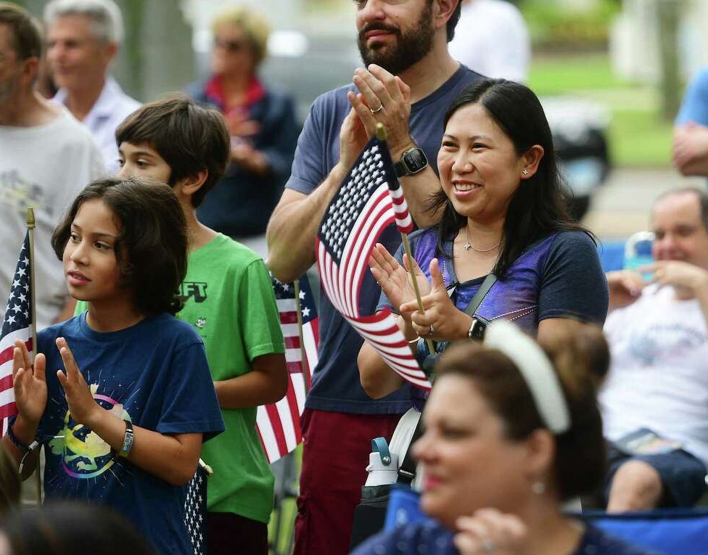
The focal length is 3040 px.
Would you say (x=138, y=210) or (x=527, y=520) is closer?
(x=527, y=520)

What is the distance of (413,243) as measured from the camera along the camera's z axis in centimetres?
884

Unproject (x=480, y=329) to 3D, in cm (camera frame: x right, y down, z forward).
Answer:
(33, 14, 787)

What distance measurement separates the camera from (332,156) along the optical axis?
9.66m

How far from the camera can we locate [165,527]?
8.29 m

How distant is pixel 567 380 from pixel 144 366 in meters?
2.39

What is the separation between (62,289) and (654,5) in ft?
169

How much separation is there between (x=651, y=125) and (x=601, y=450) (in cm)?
5242

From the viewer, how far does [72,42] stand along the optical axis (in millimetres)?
13679

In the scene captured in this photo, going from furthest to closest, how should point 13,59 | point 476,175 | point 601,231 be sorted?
point 601,231 → point 13,59 → point 476,175

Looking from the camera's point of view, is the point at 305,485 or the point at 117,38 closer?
the point at 305,485

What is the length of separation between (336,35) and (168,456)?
37226mm

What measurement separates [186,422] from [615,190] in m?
33.4

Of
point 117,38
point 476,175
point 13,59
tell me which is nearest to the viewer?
point 476,175

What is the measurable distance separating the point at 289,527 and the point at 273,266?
4577 mm

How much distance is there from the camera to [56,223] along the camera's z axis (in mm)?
11536

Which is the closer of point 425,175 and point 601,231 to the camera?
point 425,175

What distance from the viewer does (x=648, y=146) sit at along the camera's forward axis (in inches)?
2014

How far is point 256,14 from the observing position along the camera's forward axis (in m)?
16.8

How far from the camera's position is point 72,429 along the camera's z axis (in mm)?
8328

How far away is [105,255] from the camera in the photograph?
8.35 meters

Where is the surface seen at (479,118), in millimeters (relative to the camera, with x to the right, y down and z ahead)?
(343, -436, 8339)

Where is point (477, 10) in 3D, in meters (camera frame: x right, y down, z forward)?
(0.69, -1.49, 17.00)
